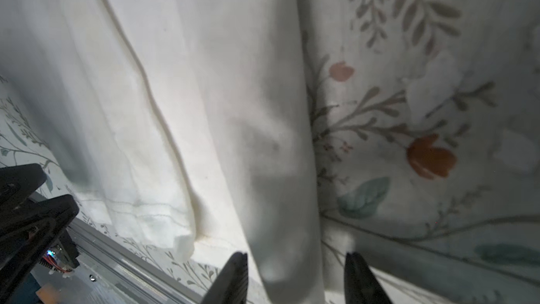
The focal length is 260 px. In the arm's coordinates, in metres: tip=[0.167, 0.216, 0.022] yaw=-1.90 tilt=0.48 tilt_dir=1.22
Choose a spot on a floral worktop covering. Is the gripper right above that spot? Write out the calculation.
Floral worktop covering: pixel (492, 11)
Where the gripper would land: (305, 246)
Gap right in the picture ≈ 0.039 m
Gap up in the picture ≈ 0.082 m
Picture right, in the arm's axes = (cos(yaw), sin(yaw)) = (cos(-1.90), sin(-1.90)) = (-0.323, -0.946)
Picture up, in the arm's axes = (-sin(yaw), cos(yaw)) = (0.946, -0.323)
Move = gap right × picture right + gap up × picture up = 0.039 × (-0.323, -0.946) + 0.082 × (0.946, -0.323) = (0.065, -0.063) m
New position = tip + move = (0.167, 0.216) + (0.065, -0.063) = (0.232, 0.153) m
Length of the move = √(0.065² + (-0.063)²) = 0.091 m
Lined up (within 0.02 m)? 0.091 ≥ 0.02, so no
